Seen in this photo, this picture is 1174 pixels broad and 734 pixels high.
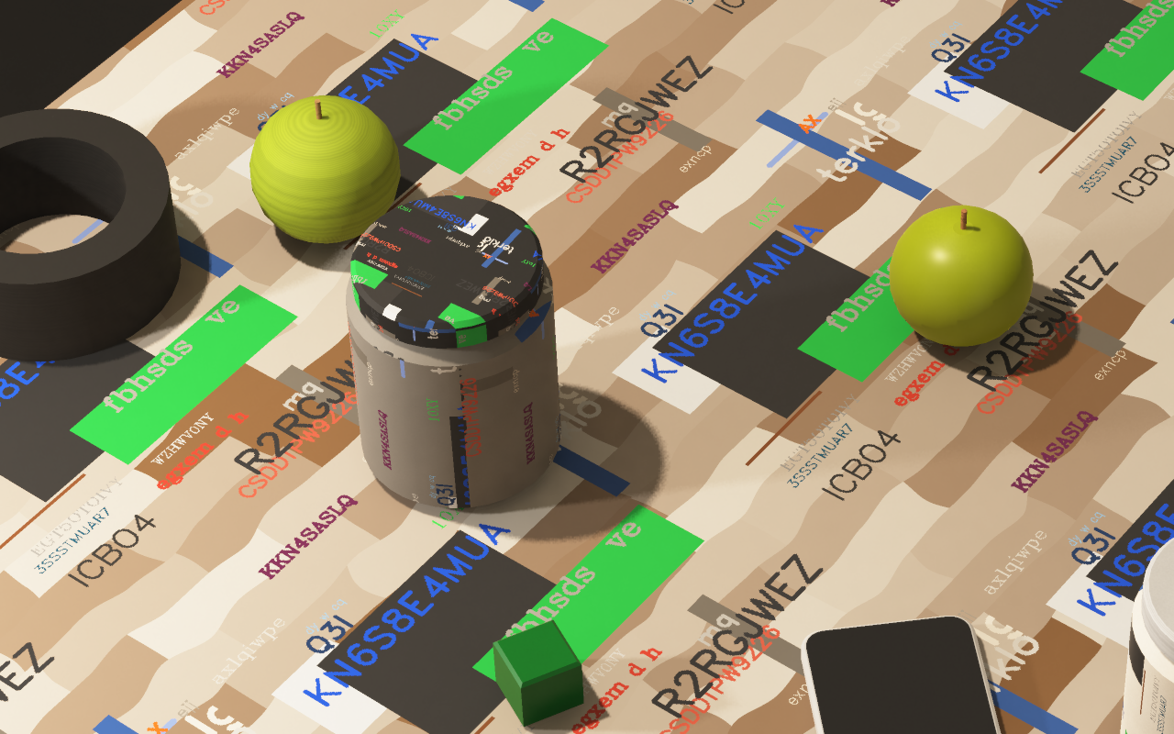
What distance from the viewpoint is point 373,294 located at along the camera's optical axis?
5.253 feet

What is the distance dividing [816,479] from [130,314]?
316 mm

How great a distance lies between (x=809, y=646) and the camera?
5.240 ft

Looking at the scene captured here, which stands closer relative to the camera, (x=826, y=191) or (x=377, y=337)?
(x=377, y=337)

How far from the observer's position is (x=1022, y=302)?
5.578ft

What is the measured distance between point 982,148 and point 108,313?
0.411 metres

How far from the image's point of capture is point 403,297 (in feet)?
5.247

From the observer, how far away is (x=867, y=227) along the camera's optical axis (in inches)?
70.09

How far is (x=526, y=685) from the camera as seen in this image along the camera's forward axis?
1.565 meters

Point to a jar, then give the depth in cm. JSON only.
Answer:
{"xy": [454, 351], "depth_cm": 159.9}

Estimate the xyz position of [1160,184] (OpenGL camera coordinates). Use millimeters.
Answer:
(262, 83, -1793)

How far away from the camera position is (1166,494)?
1660 mm

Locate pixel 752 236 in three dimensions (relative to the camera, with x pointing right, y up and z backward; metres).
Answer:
(0.075, 0.059, -1.779)

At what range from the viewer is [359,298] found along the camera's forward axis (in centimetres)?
160.6

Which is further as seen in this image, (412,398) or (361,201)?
(361,201)

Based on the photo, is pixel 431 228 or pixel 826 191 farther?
pixel 826 191

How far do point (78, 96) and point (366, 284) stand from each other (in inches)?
12.30

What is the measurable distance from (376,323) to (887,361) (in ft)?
0.813
